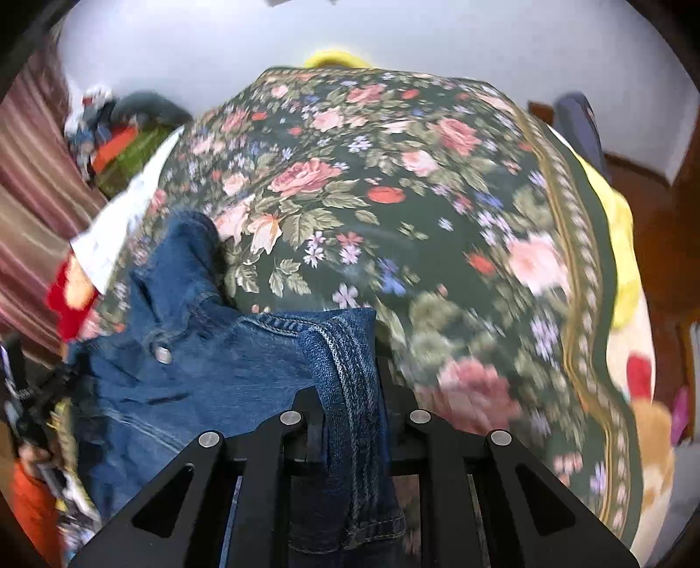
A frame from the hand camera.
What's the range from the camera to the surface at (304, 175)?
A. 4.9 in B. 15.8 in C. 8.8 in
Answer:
C
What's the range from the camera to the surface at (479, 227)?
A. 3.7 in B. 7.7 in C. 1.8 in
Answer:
B
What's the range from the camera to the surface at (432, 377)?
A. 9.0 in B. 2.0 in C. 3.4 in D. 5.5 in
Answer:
D
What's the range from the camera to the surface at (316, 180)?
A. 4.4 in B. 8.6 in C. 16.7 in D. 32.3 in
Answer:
B
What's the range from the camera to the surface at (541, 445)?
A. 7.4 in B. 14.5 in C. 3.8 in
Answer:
C
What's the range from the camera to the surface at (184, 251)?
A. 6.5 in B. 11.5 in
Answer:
A
